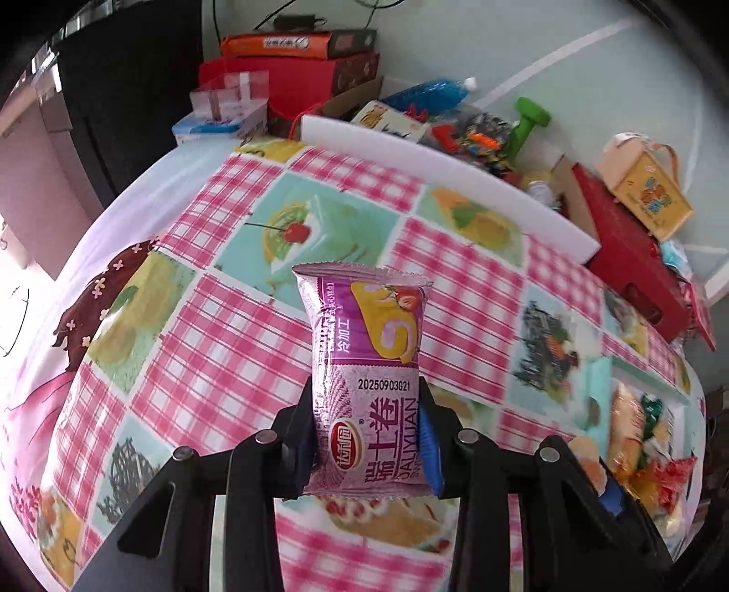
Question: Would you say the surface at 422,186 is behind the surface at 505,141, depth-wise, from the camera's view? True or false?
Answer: False

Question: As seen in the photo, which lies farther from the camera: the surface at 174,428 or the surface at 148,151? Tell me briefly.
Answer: The surface at 148,151.

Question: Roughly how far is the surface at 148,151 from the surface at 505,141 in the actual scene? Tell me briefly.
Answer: Around 667 mm, point to point.

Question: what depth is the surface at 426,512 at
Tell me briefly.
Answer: That's 143 mm.

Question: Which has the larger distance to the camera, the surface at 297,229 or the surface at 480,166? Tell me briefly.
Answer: The surface at 480,166 is the more distant one.

